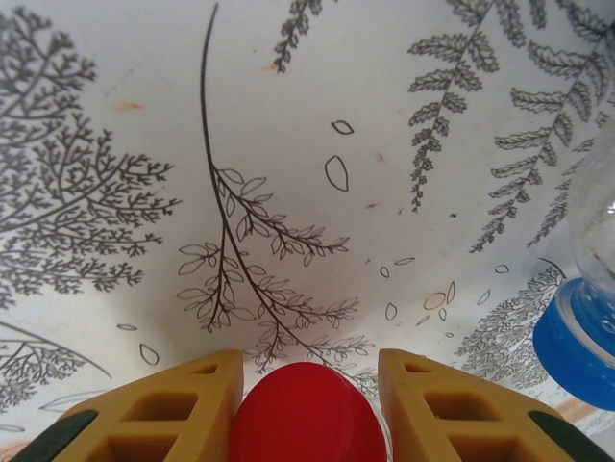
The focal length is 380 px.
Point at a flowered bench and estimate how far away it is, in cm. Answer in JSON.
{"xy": [289, 126], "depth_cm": 6.1}
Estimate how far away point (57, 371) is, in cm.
8.0
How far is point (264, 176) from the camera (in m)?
0.07
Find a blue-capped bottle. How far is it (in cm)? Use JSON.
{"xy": [576, 337], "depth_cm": 9.2}
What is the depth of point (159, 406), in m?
0.07
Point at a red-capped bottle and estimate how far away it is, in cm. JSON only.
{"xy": [307, 423], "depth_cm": 7.4}
